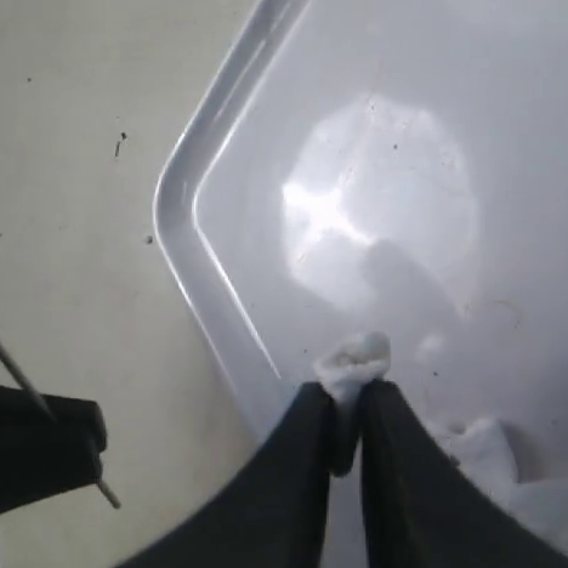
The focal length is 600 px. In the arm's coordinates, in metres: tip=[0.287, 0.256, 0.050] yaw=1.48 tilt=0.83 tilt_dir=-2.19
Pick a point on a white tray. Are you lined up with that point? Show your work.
White tray: pixel (547, 182)
Spot straight below the gripper: (494, 389)
Gap right in the picture ≈ 0.013 m
Gap up in the picture ≈ 0.055 m
Picture right, in the arm's axes = (cos(yaw), sin(yaw)) = (cos(1.48), sin(1.48)) = (0.091, 0.996)
Picture up, in the arm's axes = (-sin(yaw), cos(yaw)) = (-0.996, 0.091)
Move = gap right * picture right + gap up * picture up = 0.013 * (0.091, 0.996) + 0.055 * (-0.996, 0.091) = (-0.054, 0.018) m
Goal = tip + move = (0.287, 0.256) + (-0.054, 0.018) = (0.233, 0.274) m
Length of the move = sqrt((-0.054)^2 + 0.018^2) = 0.057 m
Lined up (within 0.02 m)? 0.057 >= 0.02, so no
